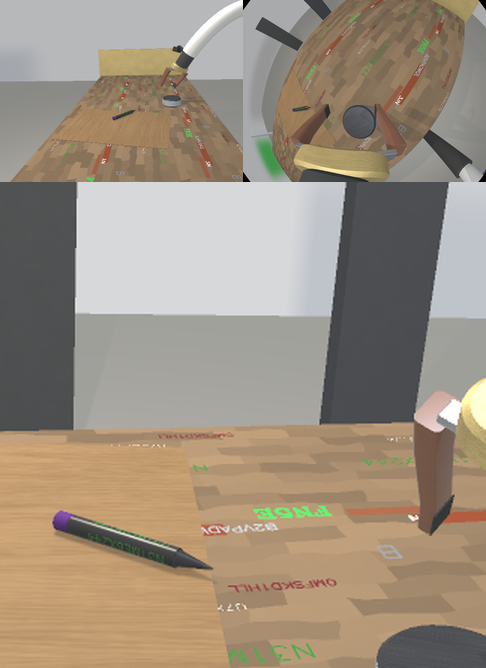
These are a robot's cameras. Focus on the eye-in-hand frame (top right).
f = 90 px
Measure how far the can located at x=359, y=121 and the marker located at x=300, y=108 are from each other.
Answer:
9.8 inches.
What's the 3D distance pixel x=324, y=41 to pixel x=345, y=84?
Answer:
8.8 inches.
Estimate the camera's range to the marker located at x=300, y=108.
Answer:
11.3 inches.
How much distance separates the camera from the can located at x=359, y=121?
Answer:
7.9 inches.
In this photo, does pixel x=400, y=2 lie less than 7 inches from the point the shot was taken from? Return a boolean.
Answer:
False
